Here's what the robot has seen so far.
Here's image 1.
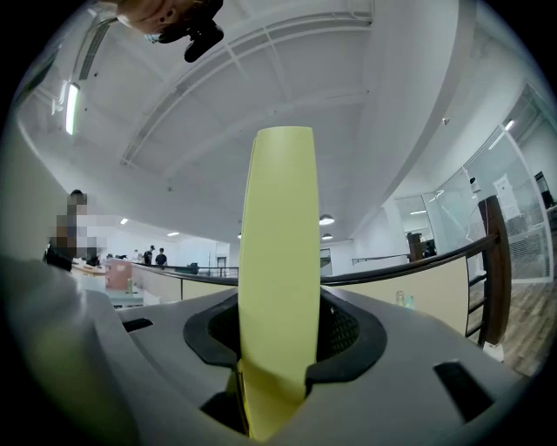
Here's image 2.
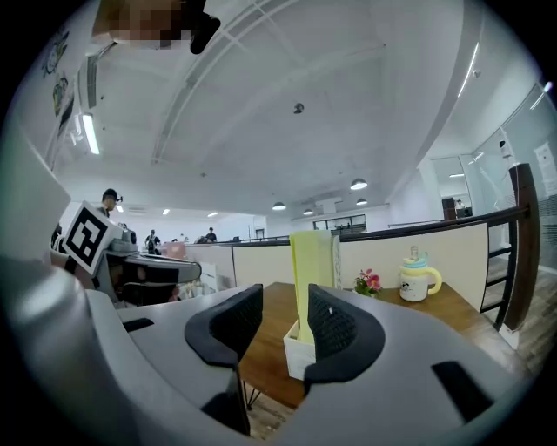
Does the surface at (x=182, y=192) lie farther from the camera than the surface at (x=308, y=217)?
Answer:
No
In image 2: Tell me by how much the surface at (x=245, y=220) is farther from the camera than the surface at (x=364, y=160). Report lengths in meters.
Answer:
The surface at (x=245, y=220) is 2.82 meters farther back.
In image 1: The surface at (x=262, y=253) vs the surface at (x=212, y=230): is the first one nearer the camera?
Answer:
Yes
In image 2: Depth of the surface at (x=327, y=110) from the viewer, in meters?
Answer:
The depth is 2.22 meters.
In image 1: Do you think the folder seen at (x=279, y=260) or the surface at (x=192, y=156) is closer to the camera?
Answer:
The folder seen at (x=279, y=260) is the nearer one.
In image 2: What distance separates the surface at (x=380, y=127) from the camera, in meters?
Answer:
About 2.36 meters.
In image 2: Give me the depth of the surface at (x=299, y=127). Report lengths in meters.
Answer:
Its depth is about 2.68 meters.
